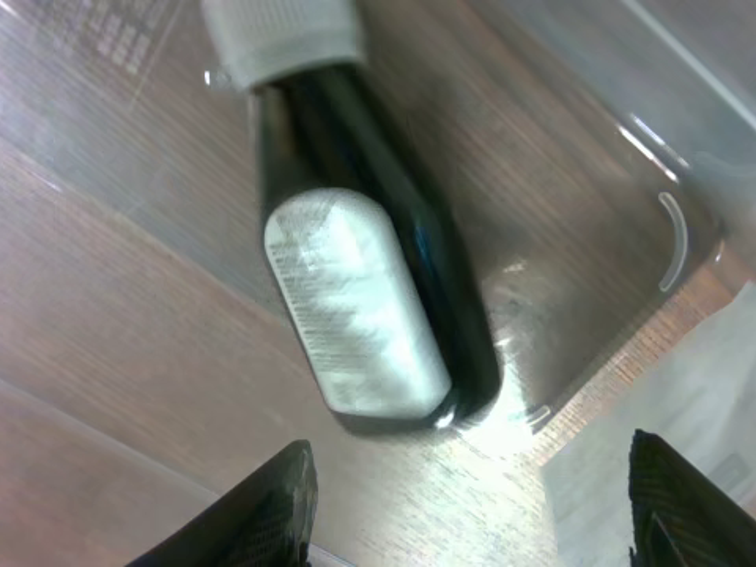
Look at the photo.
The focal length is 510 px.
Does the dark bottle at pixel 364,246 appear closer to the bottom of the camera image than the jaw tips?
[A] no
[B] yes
A
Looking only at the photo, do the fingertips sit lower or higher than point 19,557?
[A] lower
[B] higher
B
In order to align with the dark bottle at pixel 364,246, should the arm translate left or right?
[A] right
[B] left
B
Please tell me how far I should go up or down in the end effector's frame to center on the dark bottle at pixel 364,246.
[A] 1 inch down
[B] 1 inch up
B
